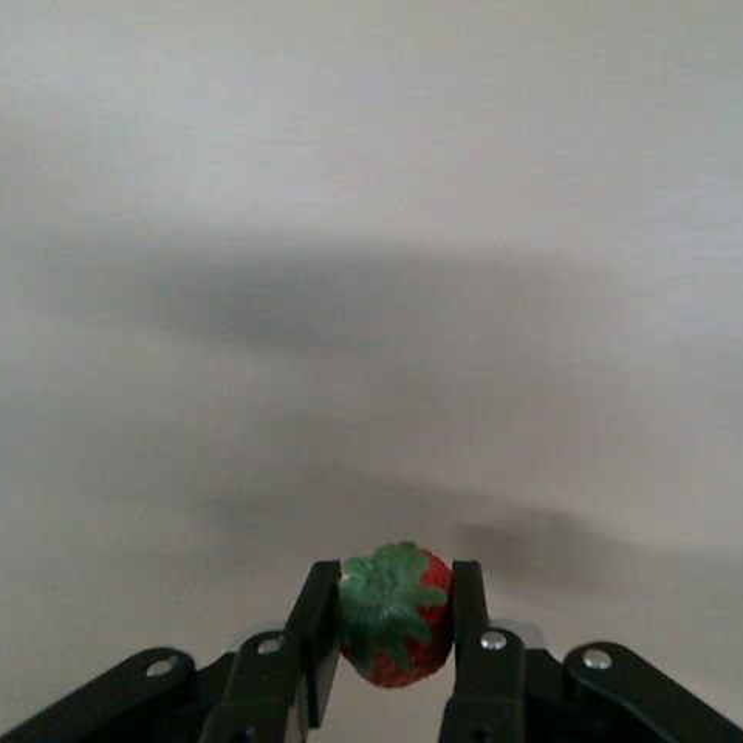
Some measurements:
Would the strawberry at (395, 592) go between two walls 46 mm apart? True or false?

true

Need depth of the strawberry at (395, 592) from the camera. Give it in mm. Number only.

132

